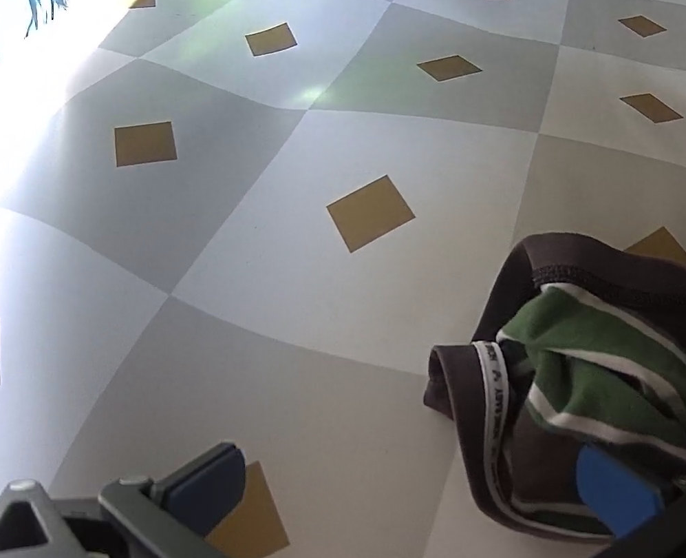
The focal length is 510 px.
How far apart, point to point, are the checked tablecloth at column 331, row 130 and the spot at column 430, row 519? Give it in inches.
Approx. 11 in.
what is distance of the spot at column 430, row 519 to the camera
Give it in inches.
Approx. 8 in.
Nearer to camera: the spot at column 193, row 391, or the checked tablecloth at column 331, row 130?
The spot at column 193, row 391.
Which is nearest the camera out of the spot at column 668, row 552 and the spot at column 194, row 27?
The spot at column 668, row 552.
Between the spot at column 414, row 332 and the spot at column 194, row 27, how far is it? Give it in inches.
Approx. 15 in.
